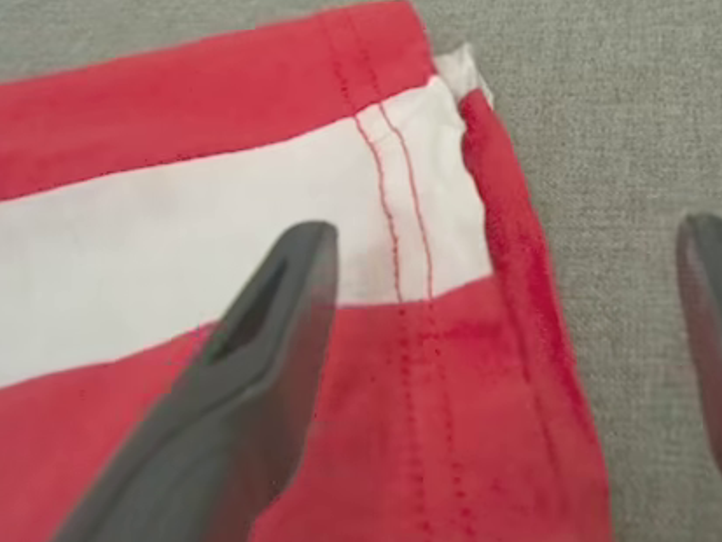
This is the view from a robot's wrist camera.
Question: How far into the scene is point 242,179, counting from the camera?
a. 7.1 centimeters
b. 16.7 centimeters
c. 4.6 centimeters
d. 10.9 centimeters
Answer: b

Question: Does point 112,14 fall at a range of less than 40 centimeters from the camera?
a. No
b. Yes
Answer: b

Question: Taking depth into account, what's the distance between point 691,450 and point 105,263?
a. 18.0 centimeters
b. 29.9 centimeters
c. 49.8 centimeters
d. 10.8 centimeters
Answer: d

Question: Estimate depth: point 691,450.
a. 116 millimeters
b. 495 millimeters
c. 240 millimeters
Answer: a

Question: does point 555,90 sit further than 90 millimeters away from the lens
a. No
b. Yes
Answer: b

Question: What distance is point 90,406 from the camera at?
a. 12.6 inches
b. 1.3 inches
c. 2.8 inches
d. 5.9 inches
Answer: d

